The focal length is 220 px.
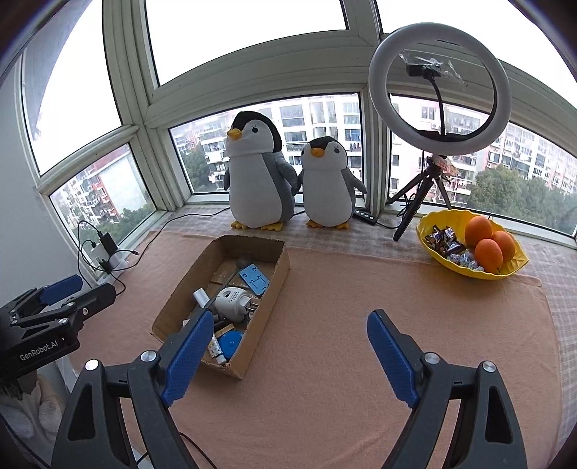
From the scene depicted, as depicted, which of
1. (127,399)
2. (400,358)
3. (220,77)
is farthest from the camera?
(220,77)

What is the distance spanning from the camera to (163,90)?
46.3cm

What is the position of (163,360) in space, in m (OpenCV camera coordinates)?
(-0.050, 0.043, 0.070)

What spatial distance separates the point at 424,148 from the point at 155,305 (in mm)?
638

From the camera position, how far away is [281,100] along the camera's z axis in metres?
0.47

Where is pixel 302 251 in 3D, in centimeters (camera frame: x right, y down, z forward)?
(2.9, 0.0, 48.7)

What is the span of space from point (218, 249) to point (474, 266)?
0.54m

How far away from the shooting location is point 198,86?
429 mm

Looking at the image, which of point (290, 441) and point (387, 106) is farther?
point (387, 106)

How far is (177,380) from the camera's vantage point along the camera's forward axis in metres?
0.07

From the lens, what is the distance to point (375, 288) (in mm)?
382

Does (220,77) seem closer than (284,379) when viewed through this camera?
No

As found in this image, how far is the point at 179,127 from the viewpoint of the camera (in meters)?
0.61

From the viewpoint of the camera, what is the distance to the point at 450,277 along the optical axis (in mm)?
359

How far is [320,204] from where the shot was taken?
1.643 feet

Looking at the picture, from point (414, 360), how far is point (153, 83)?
839mm

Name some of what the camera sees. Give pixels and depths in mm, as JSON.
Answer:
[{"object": "blue flat holder", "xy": [255, 278], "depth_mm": 426}, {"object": "blue round case", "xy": [230, 341], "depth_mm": 324}, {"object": "cardboard box", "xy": [267, 299], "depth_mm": 345}]

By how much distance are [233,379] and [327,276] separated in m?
0.25
